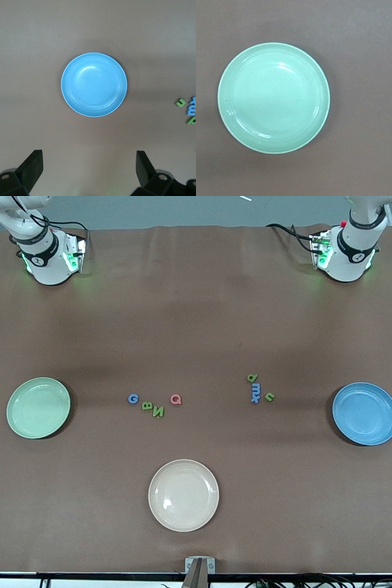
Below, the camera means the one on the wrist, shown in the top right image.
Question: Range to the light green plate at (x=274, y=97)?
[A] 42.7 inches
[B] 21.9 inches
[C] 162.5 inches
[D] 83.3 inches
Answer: B

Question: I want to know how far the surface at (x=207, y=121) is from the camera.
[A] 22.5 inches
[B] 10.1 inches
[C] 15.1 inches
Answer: A

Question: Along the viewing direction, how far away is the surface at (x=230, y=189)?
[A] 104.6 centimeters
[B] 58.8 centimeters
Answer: B

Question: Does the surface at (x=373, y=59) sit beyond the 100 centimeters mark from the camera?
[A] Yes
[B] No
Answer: B

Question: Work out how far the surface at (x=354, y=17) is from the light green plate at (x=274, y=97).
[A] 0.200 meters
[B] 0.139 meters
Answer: A

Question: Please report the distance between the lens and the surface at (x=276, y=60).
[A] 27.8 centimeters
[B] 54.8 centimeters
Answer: B

